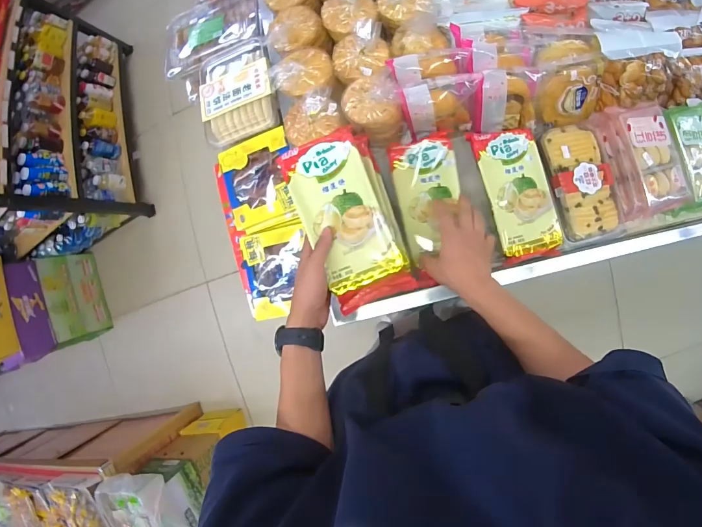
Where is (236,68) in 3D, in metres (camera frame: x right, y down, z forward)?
(-0.230, -0.390, 0.698)

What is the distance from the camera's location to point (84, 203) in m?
1.301

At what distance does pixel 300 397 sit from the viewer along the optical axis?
463mm

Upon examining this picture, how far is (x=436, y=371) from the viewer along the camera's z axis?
44.4 centimetres

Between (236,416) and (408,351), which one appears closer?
(408,351)

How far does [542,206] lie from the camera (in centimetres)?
60.7

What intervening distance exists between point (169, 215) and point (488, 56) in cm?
158.3

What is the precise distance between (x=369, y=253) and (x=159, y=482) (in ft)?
3.212

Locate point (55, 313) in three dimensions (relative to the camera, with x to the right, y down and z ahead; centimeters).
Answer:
(-131.4, 16.8, 139.2)

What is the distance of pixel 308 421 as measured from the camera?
44.7cm

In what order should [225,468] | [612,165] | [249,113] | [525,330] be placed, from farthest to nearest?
[249,113]
[612,165]
[525,330]
[225,468]

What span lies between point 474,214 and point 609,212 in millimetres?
240

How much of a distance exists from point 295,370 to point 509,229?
0.404 m

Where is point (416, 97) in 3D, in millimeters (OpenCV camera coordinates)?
(90, -241, 535)

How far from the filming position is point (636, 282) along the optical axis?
133.2cm

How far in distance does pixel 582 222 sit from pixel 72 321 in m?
1.916

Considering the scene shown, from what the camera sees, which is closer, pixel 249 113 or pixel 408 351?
pixel 408 351

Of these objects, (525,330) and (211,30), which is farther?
(211,30)

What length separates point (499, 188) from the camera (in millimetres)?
619

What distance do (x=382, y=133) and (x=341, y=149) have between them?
0.387ft

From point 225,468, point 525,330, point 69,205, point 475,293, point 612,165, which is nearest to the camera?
point 225,468

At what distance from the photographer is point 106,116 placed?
1482 mm

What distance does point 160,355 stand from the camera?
5.769ft
